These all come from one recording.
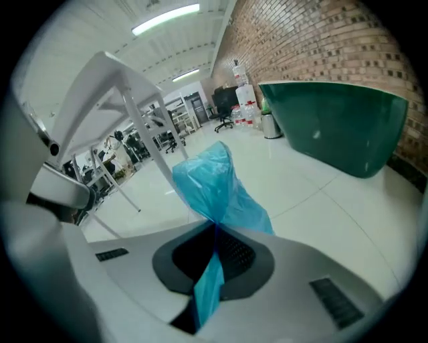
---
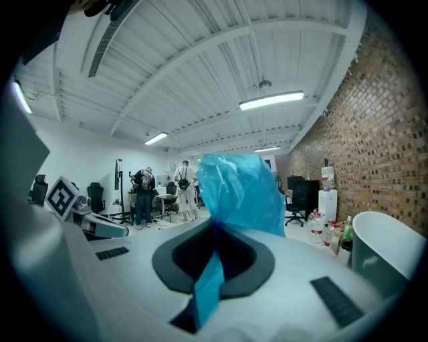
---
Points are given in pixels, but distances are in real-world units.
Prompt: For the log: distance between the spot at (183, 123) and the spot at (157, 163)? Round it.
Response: 7 feet.

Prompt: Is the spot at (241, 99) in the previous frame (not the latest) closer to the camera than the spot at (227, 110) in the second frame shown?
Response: Yes.

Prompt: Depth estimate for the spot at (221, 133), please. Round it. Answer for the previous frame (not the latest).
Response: 8 feet.

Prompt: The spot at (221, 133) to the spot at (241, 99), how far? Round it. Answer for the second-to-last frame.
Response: 3 feet.

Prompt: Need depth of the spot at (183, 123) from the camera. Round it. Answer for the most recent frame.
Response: 9 feet.

